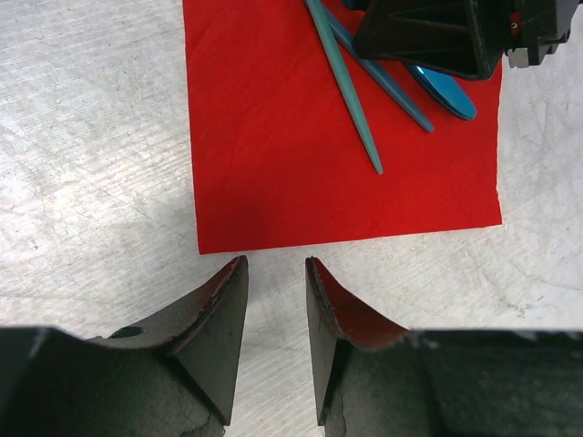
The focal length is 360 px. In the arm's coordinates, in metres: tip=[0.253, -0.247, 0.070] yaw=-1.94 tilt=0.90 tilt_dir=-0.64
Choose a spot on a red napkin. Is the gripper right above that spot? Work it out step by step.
Red napkin: at (286, 177)
Spot straight below the gripper: (251, 250)
Offset right in the image ≈ 0.019 m
Offset up in the image ≈ 0.042 m
Image right, in the arm's axes = (cos(yaw), sin(yaw)) = (cos(-1.94), sin(-1.94)) = (-0.361, -0.933)
Image up, in the arm's axes = (-sin(yaw), cos(yaw)) = (0.933, -0.361)
Move = offset right × image right + offset up × image up = 0.019 × (-0.361, -0.933) + 0.042 × (0.933, -0.361) = (0.032, -0.033) m
Target = tip + move = (0.253, -0.247) + (0.032, -0.033) = (0.285, -0.280) m
Length of the move = √(0.032² + (-0.033)²) = 0.046 m
Lined up (within 0.02 m)? 0.046 ≥ 0.02, so no
